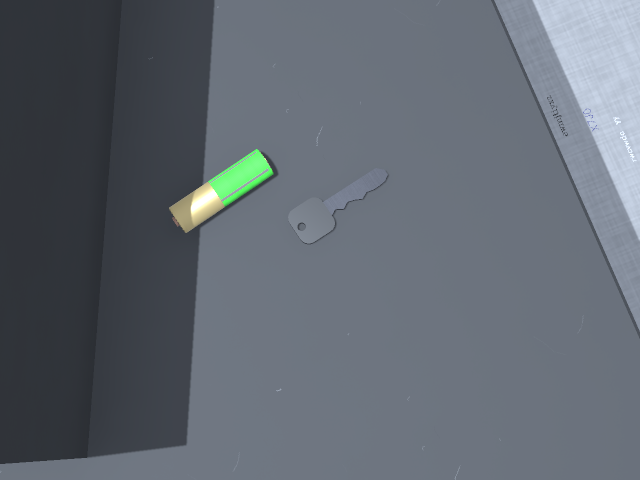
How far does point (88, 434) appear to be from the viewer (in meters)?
0.55

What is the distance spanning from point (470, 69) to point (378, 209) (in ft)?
0.27

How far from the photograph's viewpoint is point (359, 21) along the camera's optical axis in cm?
58.6

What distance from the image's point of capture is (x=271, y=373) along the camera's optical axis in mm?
559

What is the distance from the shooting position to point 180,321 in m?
0.56

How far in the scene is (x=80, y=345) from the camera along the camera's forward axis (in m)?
0.53

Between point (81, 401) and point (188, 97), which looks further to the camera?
point (188, 97)

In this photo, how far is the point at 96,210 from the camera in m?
0.55

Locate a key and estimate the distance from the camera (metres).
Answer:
[324,211], 0.568 metres

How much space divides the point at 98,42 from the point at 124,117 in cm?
5.1

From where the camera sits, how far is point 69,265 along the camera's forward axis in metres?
0.50

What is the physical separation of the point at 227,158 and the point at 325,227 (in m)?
0.06

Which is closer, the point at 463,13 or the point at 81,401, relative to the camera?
the point at 81,401

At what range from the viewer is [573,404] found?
55.6cm

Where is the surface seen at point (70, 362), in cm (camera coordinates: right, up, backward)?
(-10.5, -5.2, -50.9)

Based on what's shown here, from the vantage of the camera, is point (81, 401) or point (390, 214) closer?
point (81, 401)

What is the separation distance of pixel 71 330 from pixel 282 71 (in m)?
0.17

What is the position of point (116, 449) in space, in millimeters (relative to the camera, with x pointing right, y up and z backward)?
(-93, -96, -554)
